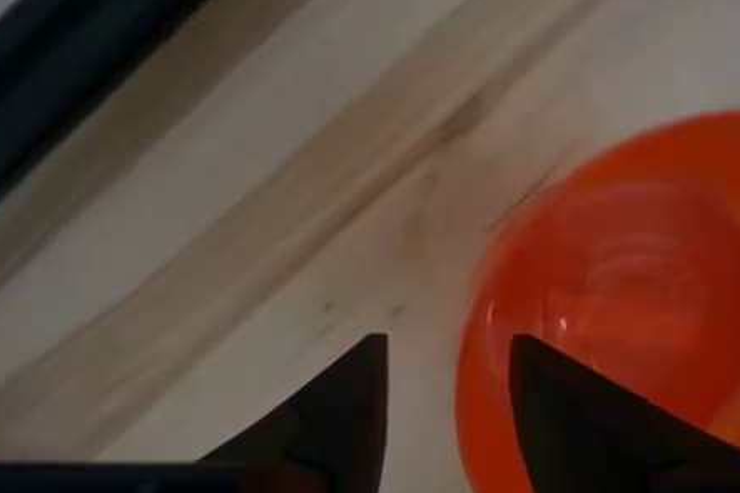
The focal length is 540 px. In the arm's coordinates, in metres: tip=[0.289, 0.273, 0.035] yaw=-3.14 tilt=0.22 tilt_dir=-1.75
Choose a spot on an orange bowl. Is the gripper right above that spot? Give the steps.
Orange bowl: at (719, 266)
Where the gripper would land: (438, 314)
Error right in the image ≈ 0.076 m
Error up in the image ≈ 0.015 m
Image right, in the arm's axes = (cos(yaw), sin(yaw)) = (cos(-3.14), sin(-3.14)) = (-1.000, -0.002)
Image up, in the arm's axes = (-sin(yaw), cos(yaw)) = (0.002, -1.000)
Move = error right × image right + error up × image up = 0.076 × (-1.000, -0.002) + 0.015 × (0.002, -1.000) = (-0.076, -0.015) m
New position = tip + move = (0.289, 0.273) + (-0.076, -0.015) = (0.213, 0.258) m
Length of the move = √((-0.076)² + (-0.015)²) = 0.077 m
Lined up (within 0.02 m)? 0.077 ≥ 0.02, so no
